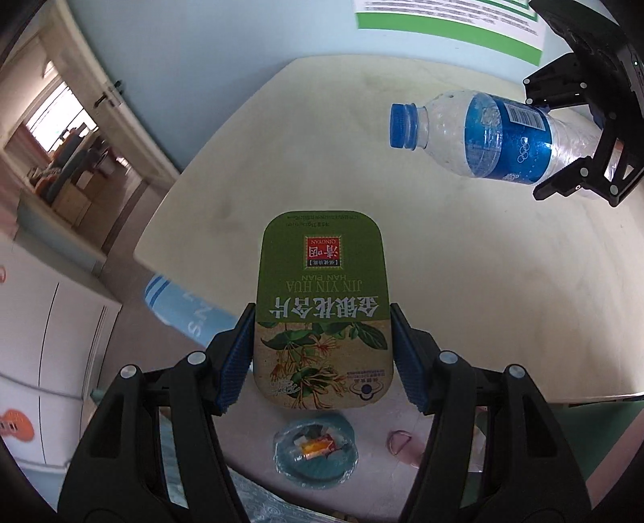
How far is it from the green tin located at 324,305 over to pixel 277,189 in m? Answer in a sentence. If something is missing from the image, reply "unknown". My estimate is 0.238m.
